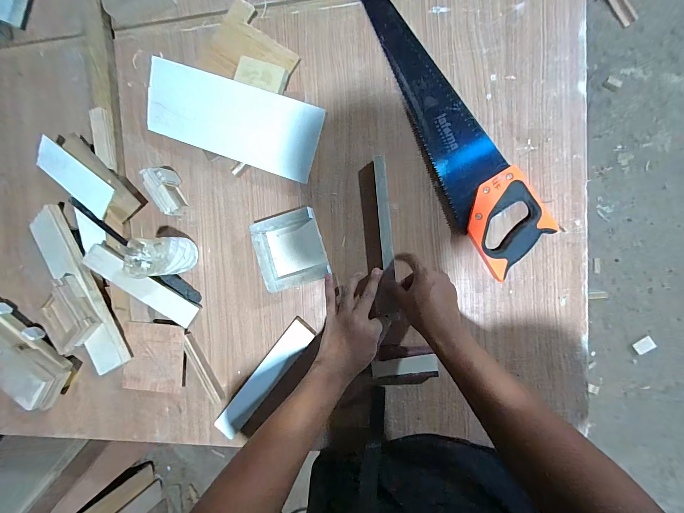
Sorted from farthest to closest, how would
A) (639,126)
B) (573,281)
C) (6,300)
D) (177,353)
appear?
(639,126) > (6,300) > (177,353) > (573,281)

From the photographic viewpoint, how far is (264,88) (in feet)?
1.558

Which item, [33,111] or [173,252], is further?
[33,111]

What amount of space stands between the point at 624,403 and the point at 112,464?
220.2 centimetres

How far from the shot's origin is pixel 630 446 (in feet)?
3.754

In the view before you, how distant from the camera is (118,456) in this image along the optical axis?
1.372 metres

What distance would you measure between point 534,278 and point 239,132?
54.7 centimetres

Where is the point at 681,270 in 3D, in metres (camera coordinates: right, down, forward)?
(1.272, 0.053, 1.102)

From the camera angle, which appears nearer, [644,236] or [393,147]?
[393,147]

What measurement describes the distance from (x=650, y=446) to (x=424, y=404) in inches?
51.51

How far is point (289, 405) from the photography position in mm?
374

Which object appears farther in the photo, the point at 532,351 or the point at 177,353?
the point at 177,353

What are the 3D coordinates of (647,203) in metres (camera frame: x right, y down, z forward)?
(1.164, -0.202, 1.118)

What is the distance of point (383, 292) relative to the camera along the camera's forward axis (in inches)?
19.24

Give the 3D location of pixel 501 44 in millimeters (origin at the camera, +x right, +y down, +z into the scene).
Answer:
(252, -335, 465)

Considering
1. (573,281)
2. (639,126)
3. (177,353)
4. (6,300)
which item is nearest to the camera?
(573,281)

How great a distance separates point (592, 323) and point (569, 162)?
104.6 cm

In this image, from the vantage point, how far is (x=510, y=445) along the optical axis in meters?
0.306

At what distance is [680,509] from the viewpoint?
111.2 cm

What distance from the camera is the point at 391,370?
0.491 meters

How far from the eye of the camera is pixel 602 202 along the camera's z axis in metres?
1.137

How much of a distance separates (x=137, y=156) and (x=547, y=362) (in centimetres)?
80.5

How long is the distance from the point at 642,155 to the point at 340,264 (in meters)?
1.341
